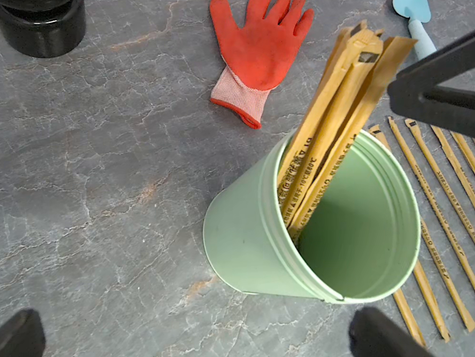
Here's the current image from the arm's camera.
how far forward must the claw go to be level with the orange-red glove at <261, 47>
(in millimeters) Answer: Approximately 366 millimeters.
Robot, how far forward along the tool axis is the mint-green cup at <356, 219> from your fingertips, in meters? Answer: About 0.139 meters.
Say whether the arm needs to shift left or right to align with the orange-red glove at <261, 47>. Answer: Right for the orange-red glove at <261, 47>.
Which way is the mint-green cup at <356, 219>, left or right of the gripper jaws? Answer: Should be right.
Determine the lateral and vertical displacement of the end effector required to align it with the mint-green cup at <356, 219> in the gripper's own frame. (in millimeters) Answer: It's 131 millimeters to the right and 76 millimeters down in the gripper's frame.
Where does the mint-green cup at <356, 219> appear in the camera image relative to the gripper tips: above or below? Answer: The mint-green cup at <356, 219> appears above the gripper tips in the camera image.
